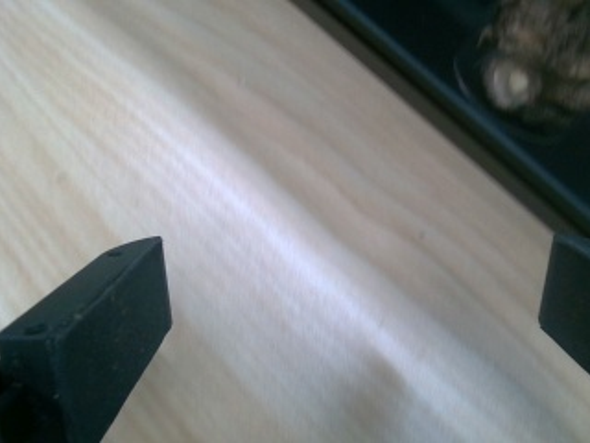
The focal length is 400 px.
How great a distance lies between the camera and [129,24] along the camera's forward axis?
0.521 ft

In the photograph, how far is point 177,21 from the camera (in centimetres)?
16.7

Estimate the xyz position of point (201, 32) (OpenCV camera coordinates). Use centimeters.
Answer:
(-3.9, -8.0, 17.1)

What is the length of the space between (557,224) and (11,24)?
225 mm

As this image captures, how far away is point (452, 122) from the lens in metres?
0.179

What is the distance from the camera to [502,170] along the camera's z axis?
173 millimetres

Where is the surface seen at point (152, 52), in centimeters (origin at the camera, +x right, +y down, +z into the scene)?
(-5.5, -6.5, 15.7)

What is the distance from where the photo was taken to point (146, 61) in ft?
0.505

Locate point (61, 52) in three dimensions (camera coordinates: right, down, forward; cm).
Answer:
(-8.2, -6.0, 14.6)

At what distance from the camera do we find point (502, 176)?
0.173 m

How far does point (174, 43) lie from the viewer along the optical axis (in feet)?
0.533

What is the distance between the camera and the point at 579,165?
174 mm

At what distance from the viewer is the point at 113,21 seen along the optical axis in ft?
0.514

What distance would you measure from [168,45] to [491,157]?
0.474ft
